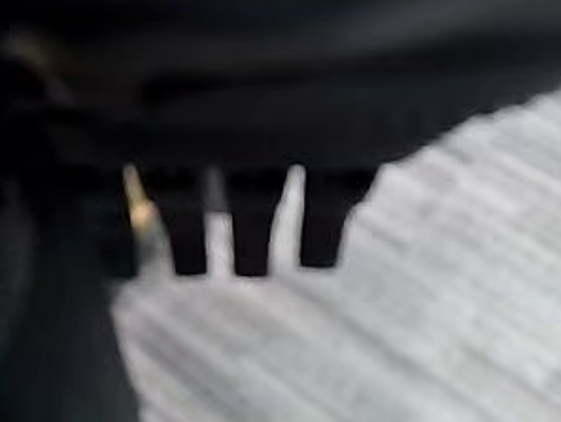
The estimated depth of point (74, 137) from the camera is 2.5 in.
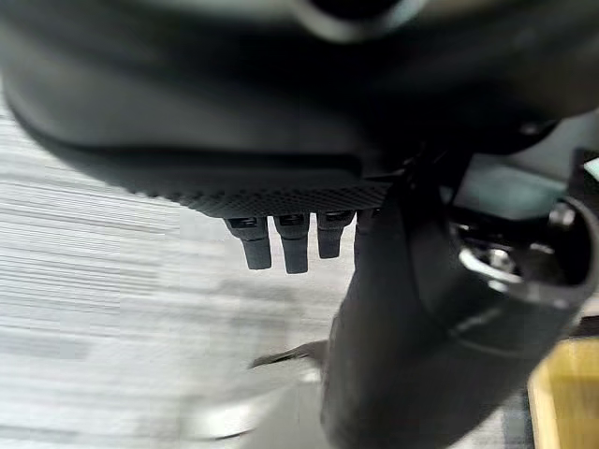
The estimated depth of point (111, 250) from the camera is 20.8 in.
